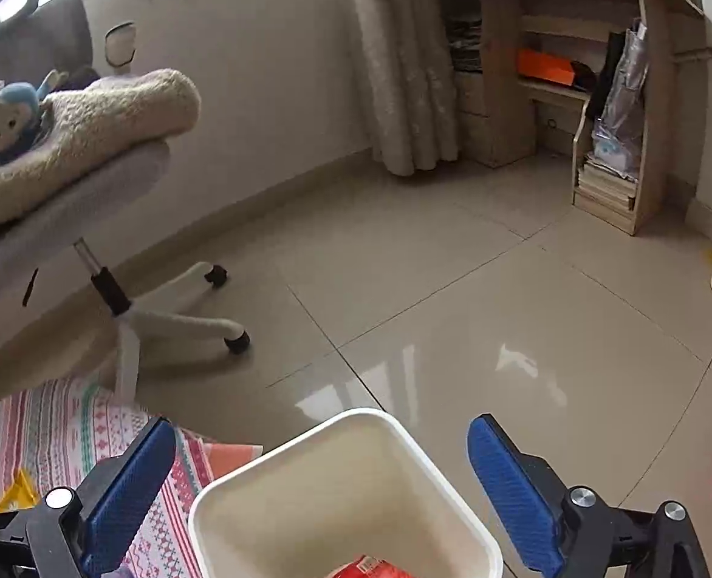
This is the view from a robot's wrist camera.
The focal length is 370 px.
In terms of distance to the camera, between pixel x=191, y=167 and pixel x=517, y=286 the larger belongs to pixel x=191, y=167.
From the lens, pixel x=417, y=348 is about 742 millimetres away.
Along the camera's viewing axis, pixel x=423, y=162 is 1266 millimetres out.
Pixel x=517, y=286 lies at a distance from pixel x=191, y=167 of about 1068 millimetres.
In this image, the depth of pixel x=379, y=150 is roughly 1304 millimetres.
